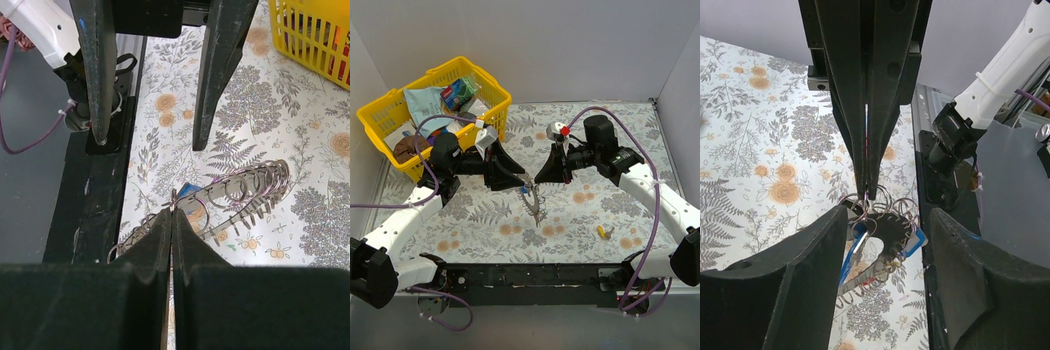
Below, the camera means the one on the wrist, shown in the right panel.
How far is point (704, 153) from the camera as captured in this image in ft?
1.554

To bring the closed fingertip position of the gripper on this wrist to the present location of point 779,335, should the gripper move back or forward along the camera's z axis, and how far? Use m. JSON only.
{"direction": "back", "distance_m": 0.082}

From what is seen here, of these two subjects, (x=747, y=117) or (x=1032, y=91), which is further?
(x=1032, y=91)

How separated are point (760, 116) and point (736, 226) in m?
0.233

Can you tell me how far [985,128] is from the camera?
491 millimetres

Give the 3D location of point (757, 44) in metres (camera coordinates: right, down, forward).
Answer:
(-0.280, -0.314, 0.699)

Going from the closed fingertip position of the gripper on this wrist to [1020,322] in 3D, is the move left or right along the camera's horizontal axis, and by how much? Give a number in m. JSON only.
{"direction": "right", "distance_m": 0.020}

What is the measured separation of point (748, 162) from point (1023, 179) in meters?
0.599

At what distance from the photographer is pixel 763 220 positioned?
431 mm

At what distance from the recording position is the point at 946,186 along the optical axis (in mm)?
570

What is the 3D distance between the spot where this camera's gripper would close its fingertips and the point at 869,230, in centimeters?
3.6

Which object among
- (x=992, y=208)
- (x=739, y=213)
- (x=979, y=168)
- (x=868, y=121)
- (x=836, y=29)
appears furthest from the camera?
(x=979, y=168)

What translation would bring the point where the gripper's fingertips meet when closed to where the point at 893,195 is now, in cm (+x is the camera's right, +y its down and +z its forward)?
(2.7, 1.8, 38.0)

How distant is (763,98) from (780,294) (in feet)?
1.952

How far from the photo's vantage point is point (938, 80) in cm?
78.3

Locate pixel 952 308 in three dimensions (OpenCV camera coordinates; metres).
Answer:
(0.026, 0.044, 0.092)

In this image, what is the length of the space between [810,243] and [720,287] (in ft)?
0.163

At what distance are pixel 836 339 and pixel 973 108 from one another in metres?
0.398

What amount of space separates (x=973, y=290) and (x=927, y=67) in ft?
2.507

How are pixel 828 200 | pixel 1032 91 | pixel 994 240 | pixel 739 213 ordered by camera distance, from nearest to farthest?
pixel 739 213, pixel 828 200, pixel 994 240, pixel 1032 91

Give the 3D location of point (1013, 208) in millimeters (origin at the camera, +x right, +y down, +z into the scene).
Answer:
(301, 72, 600)

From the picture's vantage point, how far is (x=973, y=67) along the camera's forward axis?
2.442 ft

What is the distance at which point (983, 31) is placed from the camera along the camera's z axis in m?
0.668

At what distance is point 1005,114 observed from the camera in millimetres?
795

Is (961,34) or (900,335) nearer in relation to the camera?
(900,335)

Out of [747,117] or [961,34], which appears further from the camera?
[961,34]

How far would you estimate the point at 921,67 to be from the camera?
75.8cm
